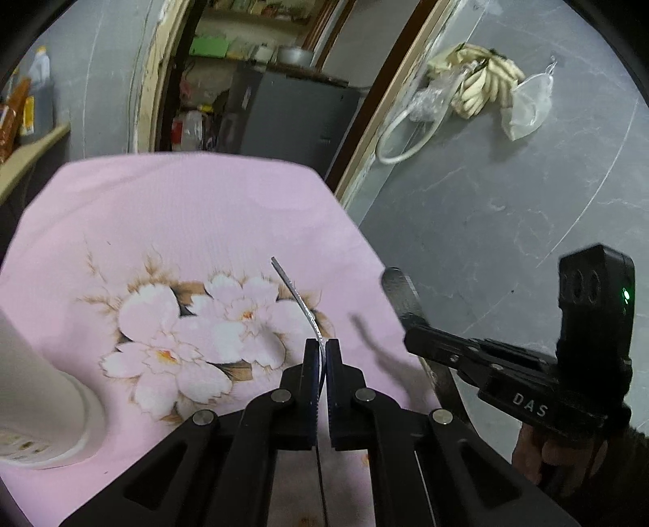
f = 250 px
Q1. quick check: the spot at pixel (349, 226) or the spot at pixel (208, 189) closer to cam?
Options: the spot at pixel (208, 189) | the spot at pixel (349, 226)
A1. the spot at pixel (208, 189)

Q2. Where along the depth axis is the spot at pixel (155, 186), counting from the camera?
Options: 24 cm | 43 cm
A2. 24 cm

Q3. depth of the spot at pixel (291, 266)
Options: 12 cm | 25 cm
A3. 25 cm

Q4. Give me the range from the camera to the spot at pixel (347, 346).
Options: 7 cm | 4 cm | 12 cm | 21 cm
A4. 21 cm

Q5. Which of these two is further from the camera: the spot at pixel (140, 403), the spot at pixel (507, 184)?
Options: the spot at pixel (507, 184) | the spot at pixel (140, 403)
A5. the spot at pixel (507, 184)

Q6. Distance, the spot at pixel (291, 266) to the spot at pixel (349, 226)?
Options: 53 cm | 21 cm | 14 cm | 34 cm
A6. 14 cm

